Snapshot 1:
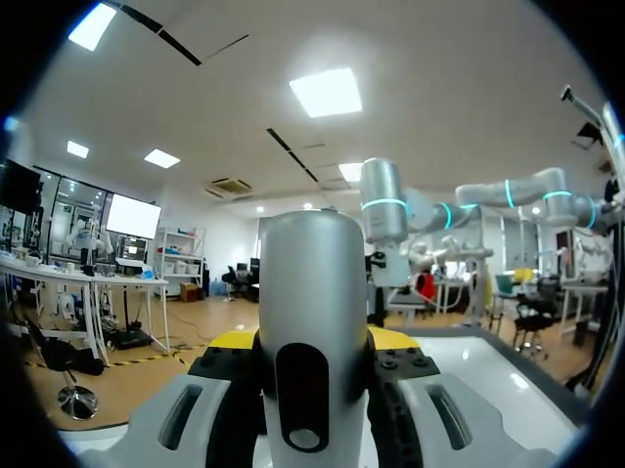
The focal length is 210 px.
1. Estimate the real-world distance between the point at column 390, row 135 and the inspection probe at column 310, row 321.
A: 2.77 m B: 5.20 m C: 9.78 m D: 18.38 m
A
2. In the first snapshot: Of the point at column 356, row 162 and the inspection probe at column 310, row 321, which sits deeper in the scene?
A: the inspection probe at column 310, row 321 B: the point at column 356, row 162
B
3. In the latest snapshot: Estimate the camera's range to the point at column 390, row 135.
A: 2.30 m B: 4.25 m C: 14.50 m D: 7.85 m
A
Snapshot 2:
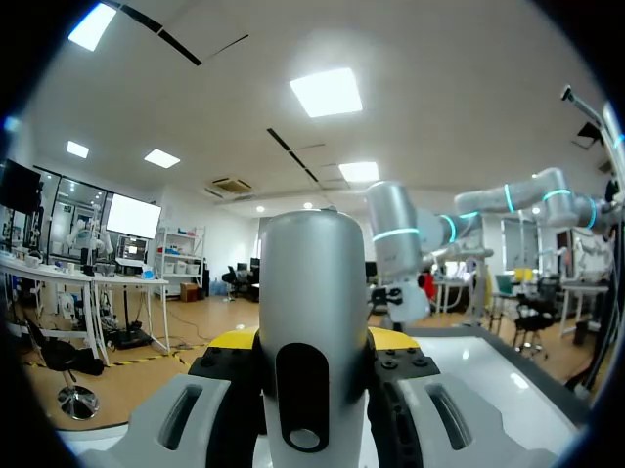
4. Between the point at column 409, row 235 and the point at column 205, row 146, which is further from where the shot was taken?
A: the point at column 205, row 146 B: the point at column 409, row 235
A
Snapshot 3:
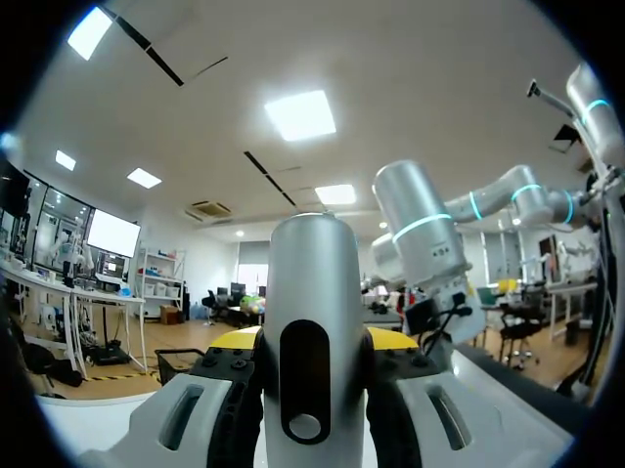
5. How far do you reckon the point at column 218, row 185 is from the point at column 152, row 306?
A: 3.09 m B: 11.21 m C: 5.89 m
A
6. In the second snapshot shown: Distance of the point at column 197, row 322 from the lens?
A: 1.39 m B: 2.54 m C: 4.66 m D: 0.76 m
B
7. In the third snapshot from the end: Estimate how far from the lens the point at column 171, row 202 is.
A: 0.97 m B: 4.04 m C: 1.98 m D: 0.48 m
B
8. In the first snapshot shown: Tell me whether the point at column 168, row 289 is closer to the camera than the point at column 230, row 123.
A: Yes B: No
B
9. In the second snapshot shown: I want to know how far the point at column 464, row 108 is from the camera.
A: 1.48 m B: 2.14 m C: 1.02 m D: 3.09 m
A
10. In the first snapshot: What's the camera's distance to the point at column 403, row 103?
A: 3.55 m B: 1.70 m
B
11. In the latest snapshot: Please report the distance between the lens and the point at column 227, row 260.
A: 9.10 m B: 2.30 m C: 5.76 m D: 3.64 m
C
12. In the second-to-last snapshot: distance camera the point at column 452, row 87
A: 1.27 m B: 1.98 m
A
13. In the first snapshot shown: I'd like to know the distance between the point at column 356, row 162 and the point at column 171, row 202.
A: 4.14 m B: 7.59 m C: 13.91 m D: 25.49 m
A
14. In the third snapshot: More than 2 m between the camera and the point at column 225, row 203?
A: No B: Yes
B
